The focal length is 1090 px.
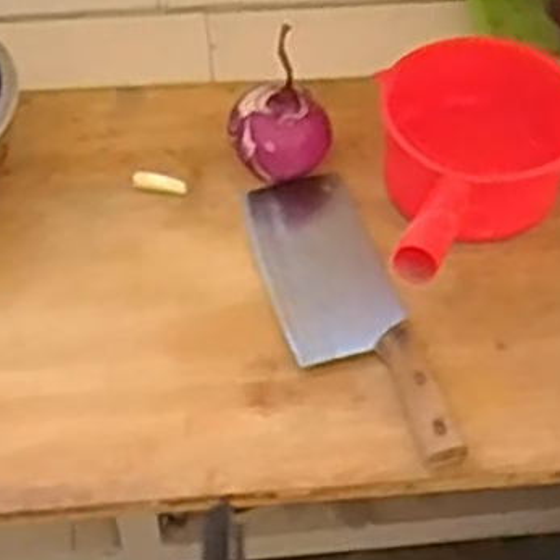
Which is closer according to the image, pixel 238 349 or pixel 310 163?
pixel 238 349

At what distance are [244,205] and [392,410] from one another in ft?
0.76

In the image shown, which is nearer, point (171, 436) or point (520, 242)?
point (171, 436)

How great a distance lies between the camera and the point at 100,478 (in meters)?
0.76

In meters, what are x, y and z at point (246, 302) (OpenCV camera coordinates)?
(-0.026, 0.018, 0.855)

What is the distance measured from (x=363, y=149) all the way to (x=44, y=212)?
0.28 metres

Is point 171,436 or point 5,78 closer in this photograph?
point 171,436

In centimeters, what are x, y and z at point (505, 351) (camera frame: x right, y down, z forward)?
(17.2, 5.4, 82.5)

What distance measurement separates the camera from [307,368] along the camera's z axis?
0.81 metres

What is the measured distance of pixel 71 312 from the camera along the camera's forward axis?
84.6 cm

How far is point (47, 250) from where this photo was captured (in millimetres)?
884

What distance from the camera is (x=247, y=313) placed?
2.780ft

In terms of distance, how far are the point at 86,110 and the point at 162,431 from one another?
329 mm

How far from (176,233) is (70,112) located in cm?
15.9

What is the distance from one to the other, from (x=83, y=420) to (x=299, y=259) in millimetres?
219

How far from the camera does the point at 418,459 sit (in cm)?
76.0

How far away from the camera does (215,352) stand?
0.83m

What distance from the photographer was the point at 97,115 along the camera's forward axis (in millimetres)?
968

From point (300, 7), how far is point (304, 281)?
38.1cm

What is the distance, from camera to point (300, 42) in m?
1.15

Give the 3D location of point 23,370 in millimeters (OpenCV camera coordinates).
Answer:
(-190, 67, 812)
